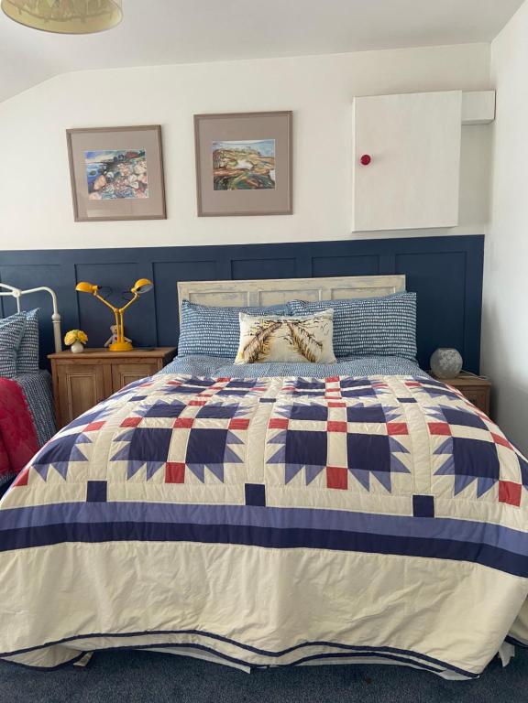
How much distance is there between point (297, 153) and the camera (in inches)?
130

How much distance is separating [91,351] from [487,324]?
2719 millimetres

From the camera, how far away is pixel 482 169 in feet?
10.5

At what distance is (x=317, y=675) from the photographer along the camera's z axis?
1.50 metres

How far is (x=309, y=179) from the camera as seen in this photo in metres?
3.32

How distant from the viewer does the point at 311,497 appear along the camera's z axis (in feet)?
4.74

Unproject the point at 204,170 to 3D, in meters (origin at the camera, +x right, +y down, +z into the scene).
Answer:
(-0.41, -1.25, 3.35)

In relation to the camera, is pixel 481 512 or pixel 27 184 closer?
pixel 481 512

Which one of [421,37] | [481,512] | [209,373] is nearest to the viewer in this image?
[481,512]

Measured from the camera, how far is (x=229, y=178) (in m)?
3.35

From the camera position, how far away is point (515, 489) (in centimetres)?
140

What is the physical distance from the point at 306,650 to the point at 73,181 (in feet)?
10.6

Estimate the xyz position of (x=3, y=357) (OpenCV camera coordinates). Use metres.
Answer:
(-1.61, 0.04, 3.01)

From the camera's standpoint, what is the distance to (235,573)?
146 cm

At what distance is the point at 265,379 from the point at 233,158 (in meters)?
1.82

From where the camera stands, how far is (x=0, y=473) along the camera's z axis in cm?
248

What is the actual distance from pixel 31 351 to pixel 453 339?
113 inches

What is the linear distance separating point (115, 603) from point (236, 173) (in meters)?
2.73

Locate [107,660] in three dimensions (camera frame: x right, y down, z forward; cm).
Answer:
(-51, 100, 158)

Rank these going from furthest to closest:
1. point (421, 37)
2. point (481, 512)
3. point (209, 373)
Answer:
1. point (421, 37)
2. point (209, 373)
3. point (481, 512)

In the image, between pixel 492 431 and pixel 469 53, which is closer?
pixel 492 431

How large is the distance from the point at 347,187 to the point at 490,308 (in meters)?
1.25

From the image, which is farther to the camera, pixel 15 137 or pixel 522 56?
pixel 15 137
